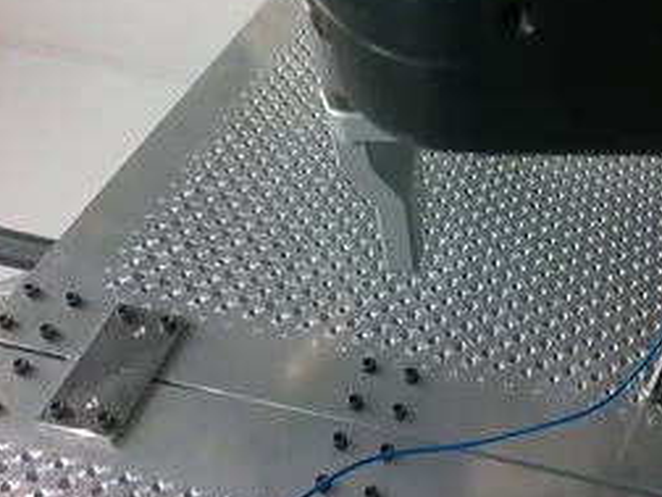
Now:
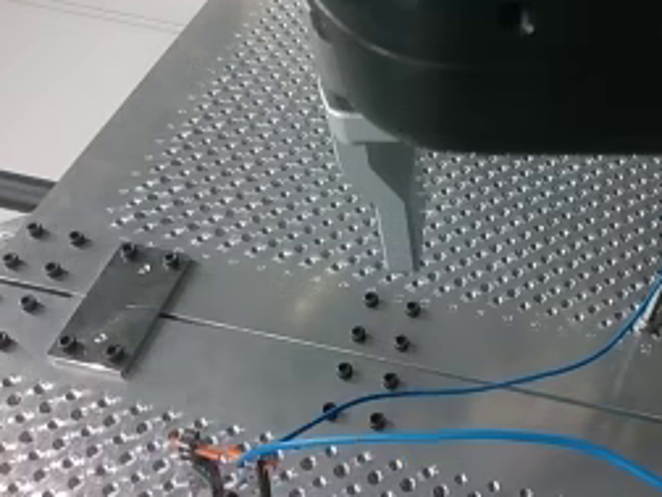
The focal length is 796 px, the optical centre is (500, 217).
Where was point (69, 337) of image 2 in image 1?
[60, 403]
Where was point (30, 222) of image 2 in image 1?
[27, 282]
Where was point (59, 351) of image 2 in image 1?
[49, 416]
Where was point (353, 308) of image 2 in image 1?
[350, 374]
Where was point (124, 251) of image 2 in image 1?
[120, 312]
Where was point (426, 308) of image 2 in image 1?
[425, 375]
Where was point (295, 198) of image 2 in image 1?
[295, 259]
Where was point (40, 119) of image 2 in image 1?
[49, 169]
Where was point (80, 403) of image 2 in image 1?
[68, 472]
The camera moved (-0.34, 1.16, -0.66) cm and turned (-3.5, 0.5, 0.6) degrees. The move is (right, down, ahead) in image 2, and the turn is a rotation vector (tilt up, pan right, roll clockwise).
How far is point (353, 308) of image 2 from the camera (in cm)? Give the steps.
Same point in image 1: (350, 374)
Lens distortion: small
With the camera's turn undone = (350, 374) rotated by (3.5, -0.5, -0.6) degrees = (346, 326)
Parallax in y = 326 − 308 = 18 px
Pixels from centre = 326 − 217 = 109 px
Depth = (focal length × move down − pixels from centre × move ahead) ÷ parallax = (796 × 1.16 − 109 × (-0.66)) ÷ 18 = (923.36 − (-71.94)) ÷ 18 = 995.3 ÷ 18 = 55.3 cm
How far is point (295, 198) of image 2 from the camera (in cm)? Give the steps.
Same point in image 1: (295, 259)
Lens distortion: small
With the camera's turn undone = (295, 259) rotated by (3.5, -0.5, -0.6) degrees = (288, 213)
Parallax in y = 213 − 198 = 15 px
Pixels from centre = 213 − 217 = -4 px
Depth = (focal length × move down − pixels from centre × move ahead) ÷ parallax = (796 × 1.16 − (-4) × (-0.66)) ÷ 15 = (923.36 − 2.64) ÷ 15 = 920.72 ÷ 15 = 61.4 cm
